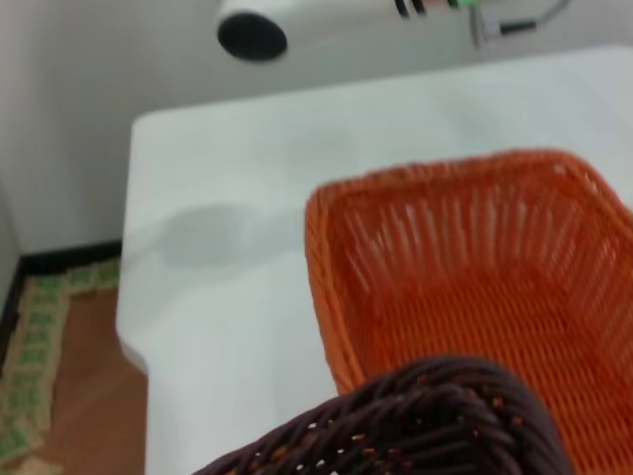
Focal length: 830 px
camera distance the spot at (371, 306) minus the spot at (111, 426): -40 in.
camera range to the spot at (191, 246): 27 in.
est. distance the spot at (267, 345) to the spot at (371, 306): 3 in.
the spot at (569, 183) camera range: 22 in.
